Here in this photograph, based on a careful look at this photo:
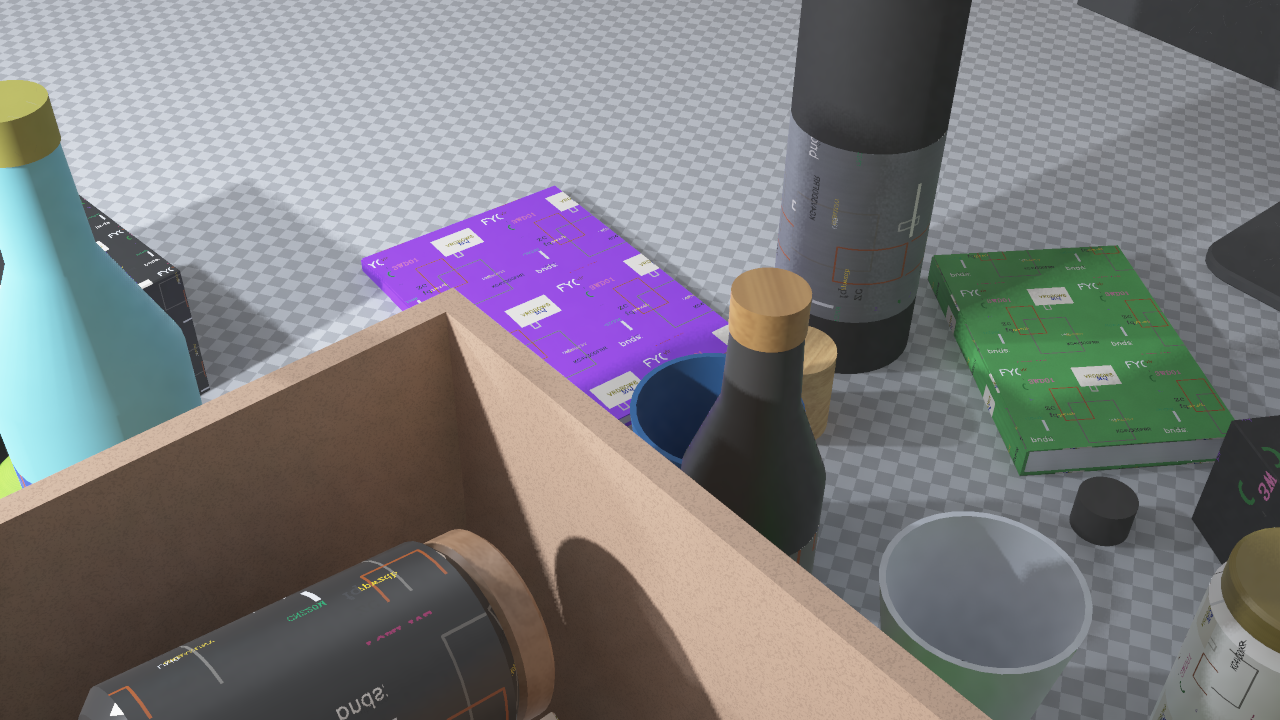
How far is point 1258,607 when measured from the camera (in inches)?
20.04

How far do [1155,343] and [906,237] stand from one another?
0.592 feet

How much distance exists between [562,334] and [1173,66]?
0.63m

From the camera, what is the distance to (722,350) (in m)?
0.81

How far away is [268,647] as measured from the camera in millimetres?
403

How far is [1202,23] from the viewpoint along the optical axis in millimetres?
916

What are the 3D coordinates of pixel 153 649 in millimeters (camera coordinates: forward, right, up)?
(484, -177, -105)

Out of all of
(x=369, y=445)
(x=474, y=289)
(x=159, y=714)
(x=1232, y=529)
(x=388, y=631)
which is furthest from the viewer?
(x=474, y=289)

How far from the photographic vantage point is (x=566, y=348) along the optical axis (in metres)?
0.81

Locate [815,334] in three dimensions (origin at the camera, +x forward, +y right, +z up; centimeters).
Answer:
(75.7, 10.0, 1.4)

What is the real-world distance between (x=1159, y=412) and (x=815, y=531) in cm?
30.7

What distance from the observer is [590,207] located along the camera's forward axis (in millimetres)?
948

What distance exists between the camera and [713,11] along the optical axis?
119.3cm

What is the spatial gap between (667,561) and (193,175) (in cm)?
65.5

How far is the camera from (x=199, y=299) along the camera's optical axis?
859 millimetres

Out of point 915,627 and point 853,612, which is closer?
point 853,612

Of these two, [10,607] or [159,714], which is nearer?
[159,714]
